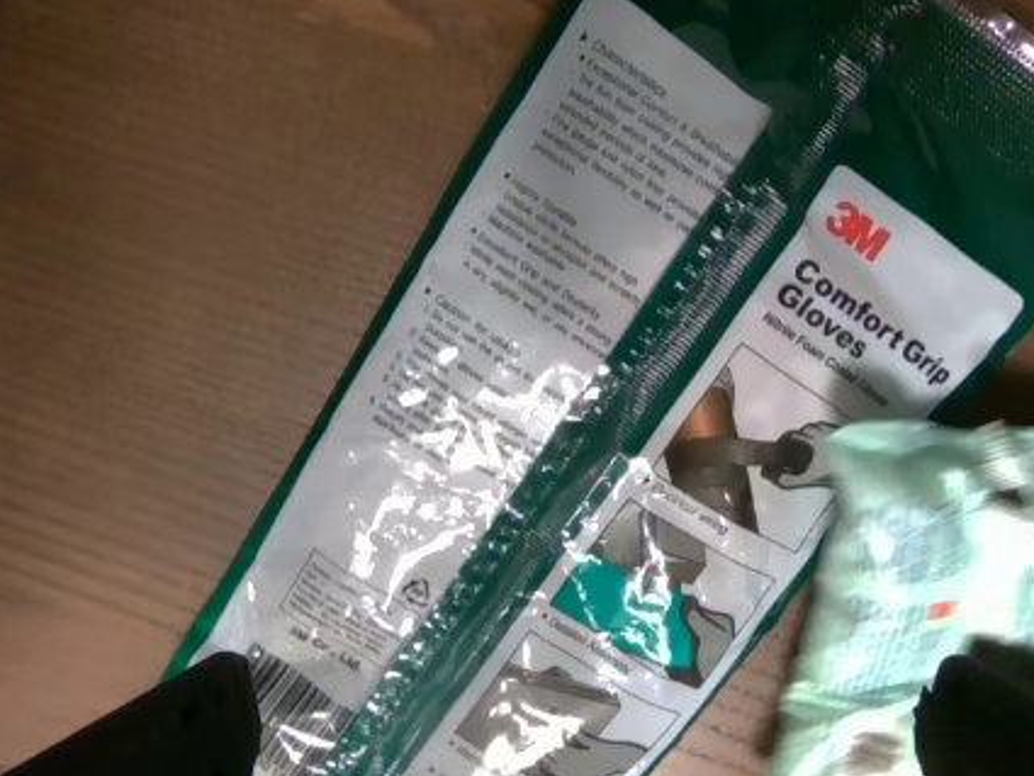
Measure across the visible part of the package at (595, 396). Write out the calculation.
Actual size ≈ 13.5 cm
Edge pixels: (420, 244), (802, 575)
Size in the image = sqrt((802 - 420)^2 + (575 - 244)^2) = 505 px
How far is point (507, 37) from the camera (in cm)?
18.7
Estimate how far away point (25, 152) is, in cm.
19.9
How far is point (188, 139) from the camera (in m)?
0.197
